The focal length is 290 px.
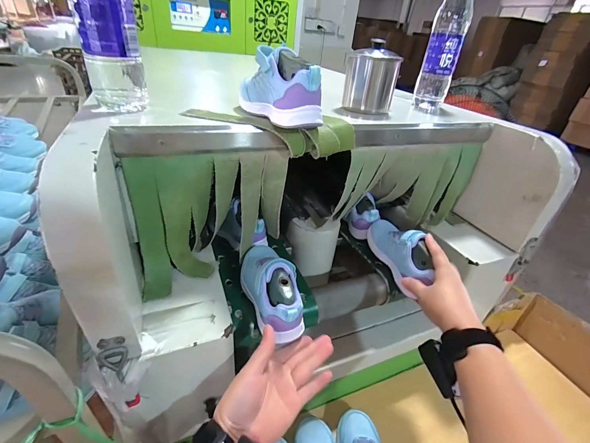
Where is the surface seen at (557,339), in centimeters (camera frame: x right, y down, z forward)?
(61.2, 27.5, 67.7)

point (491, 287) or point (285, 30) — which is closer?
point (491, 287)

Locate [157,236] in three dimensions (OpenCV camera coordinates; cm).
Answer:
(-18.5, 2.1, 39.1)

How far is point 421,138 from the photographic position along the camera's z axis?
0.496 m

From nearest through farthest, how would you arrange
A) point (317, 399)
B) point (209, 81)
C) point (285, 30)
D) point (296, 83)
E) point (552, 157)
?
1. point (296, 83)
2. point (552, 157)
3. point (317, 399)
4. point (209, 81)
5. point (285, 30)

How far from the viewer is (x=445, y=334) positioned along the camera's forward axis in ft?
1.206

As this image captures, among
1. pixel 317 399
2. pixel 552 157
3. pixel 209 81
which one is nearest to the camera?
pixel 552 157

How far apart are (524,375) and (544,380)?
1.44 inches

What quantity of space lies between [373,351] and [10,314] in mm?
613

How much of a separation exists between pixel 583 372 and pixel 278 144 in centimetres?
82.0

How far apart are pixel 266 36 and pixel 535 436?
193.3 cm

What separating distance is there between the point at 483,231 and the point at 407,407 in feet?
1.270

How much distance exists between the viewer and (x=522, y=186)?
521mm

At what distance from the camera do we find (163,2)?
55.13 inches

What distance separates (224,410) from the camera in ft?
1.021

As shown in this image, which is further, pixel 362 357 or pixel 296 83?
pixel 362 357

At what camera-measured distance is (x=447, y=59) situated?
1.831ft

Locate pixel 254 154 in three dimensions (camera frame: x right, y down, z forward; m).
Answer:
(-0.056, -0.091, 0.398)

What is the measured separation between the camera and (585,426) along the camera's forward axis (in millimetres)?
608

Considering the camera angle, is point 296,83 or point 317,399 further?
point 317,399

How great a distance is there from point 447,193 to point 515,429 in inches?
17.02

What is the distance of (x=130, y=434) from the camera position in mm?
381

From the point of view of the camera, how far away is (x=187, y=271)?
421 millimetres
